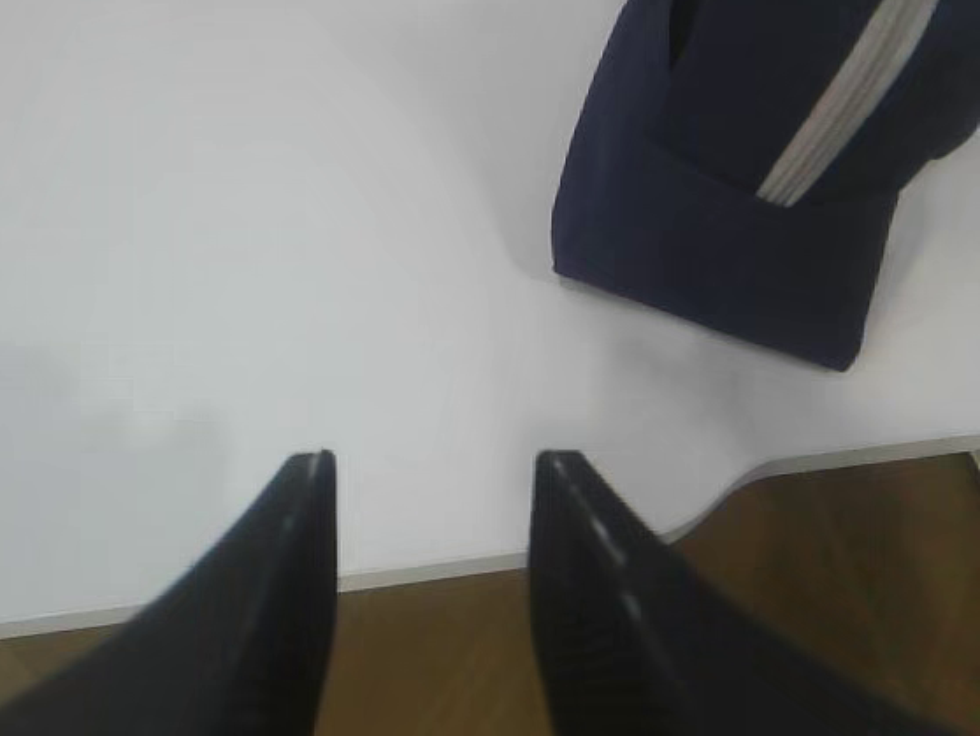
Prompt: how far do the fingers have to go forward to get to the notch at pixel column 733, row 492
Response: Looks like 19.5 cm.

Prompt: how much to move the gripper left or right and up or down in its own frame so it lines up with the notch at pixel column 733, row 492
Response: It's 12.2 cm to the right and 12.9 cm down in the gripper's frame.

